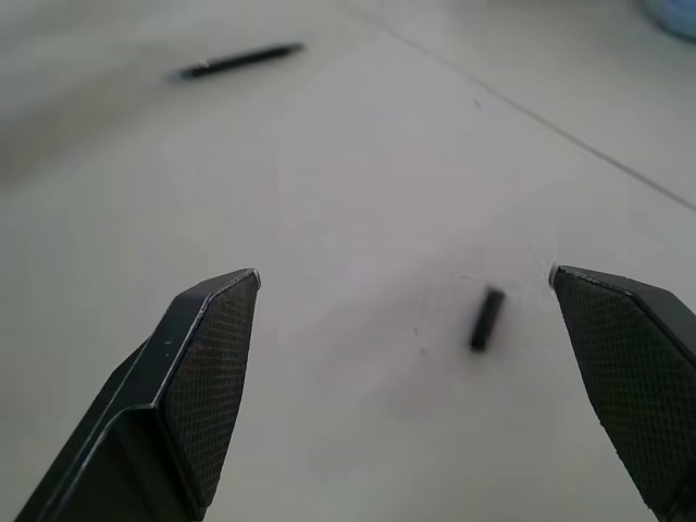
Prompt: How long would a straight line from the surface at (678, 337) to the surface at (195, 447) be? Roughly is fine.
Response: 3 in

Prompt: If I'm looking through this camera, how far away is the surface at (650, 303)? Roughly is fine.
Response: 3 in

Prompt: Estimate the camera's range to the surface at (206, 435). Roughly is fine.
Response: 3 in

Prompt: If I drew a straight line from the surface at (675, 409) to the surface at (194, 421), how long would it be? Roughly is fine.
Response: 3 in

